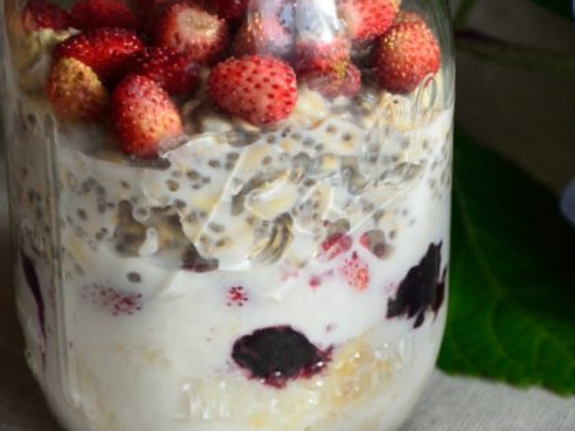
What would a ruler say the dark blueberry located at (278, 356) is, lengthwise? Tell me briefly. Looks like 1.6 centimeters.
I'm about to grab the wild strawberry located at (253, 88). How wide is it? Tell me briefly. I'd say 1.5 centimeters.
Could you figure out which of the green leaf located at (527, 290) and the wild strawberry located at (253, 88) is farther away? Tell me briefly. I'd go with the green leaf.
